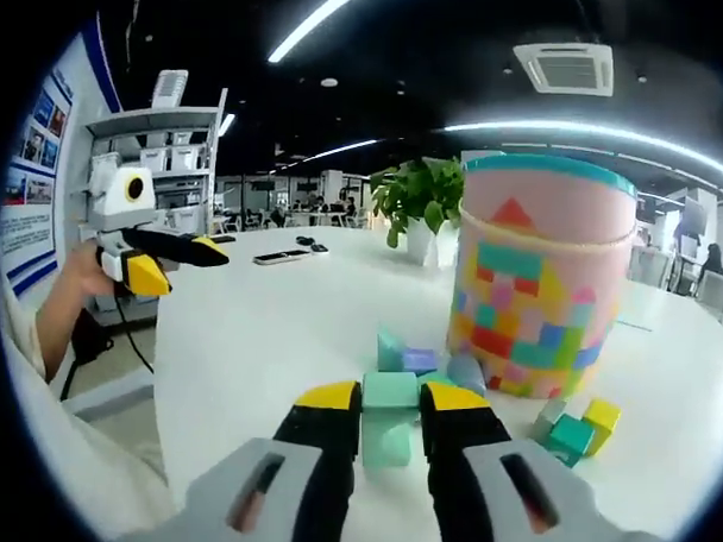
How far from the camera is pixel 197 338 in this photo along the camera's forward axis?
0.252 meters

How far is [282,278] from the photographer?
0.511 meters

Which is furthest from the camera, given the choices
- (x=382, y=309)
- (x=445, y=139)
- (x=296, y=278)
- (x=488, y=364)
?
(x=445, y=139)

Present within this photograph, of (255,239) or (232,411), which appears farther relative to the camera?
(255,239)

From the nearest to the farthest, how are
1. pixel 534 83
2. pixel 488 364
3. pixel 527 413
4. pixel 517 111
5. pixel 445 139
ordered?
1. pixel 527 413
2. pixel 488 364
3. pixel 534 83
4. pixel 517 111
5. pixel 445 139

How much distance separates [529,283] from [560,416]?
10.2 centimetres

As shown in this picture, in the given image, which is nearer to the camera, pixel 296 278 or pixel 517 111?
pixel 296 278

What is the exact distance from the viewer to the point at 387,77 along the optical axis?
8.041 feet

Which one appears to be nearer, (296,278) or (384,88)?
(296,278)

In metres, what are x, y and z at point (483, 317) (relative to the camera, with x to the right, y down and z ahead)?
(0.104, 0.041, 0.194)

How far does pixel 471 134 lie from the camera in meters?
3.967

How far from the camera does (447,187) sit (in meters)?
0.560

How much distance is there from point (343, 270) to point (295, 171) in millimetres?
5817

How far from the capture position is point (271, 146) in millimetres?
2042

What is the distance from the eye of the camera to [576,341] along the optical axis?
13.8 centimetres

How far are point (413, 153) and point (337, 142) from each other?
5.574 feet

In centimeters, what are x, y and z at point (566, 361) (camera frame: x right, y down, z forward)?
(16.6, 7.6, 14.4)

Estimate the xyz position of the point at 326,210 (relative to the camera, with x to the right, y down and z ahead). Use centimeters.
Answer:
(-83.5, -141.0, 575.1)

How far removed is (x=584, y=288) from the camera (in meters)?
0.129

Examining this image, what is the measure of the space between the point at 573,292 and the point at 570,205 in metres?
0.064

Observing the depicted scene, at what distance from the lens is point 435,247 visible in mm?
633

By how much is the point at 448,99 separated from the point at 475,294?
3711mm

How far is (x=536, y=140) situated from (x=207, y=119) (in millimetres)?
5213
